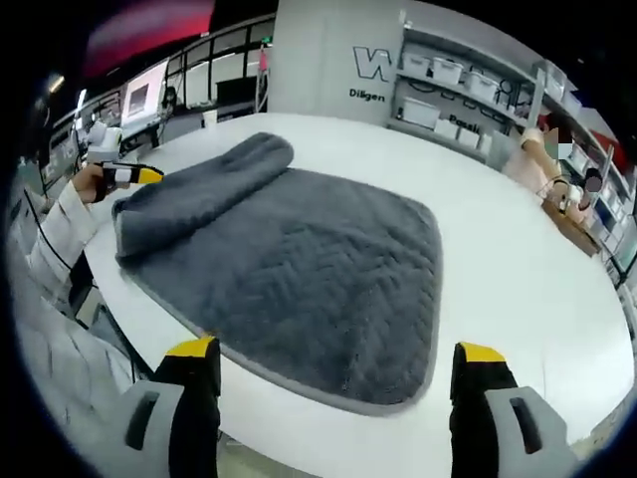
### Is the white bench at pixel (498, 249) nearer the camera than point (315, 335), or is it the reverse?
Closer: point (315, 335)

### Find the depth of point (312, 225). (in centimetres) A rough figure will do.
Maybe 25 centimetres.

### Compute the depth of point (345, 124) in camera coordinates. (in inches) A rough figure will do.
About 33 inches.

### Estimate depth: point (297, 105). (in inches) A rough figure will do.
Point (297, 105) sits about 79 inches away.

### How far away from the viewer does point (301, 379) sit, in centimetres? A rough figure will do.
13 centimetres, roughly.

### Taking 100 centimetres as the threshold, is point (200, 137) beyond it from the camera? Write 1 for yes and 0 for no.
0

